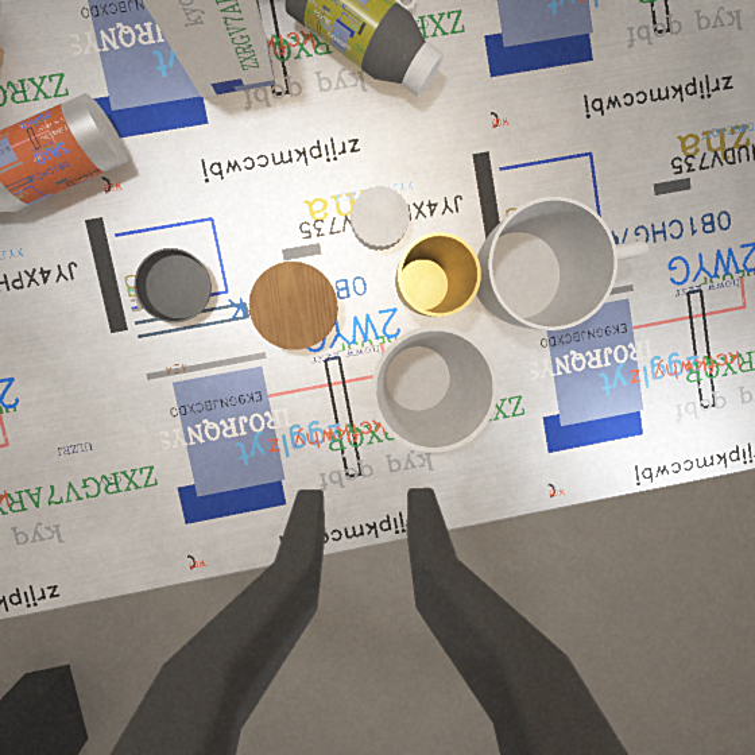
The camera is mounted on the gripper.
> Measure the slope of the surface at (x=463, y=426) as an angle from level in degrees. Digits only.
81
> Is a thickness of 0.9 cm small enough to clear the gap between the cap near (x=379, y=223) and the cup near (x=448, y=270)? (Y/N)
Y.
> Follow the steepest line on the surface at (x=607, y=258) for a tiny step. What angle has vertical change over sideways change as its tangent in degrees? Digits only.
88
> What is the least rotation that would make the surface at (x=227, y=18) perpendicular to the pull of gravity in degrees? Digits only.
90
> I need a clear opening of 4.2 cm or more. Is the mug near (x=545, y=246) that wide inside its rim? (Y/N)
Y.
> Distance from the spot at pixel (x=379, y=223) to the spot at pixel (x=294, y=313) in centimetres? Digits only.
8.5
